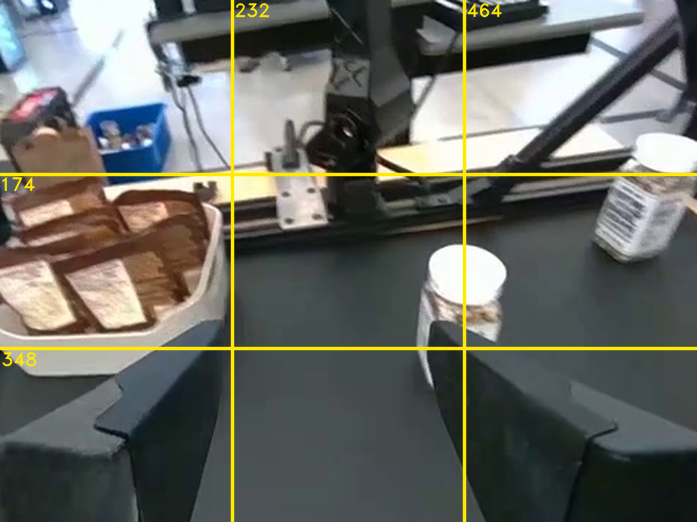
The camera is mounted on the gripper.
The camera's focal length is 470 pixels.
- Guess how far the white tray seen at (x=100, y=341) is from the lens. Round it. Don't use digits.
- thirty-seven centimetres
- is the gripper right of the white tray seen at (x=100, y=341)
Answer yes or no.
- yes
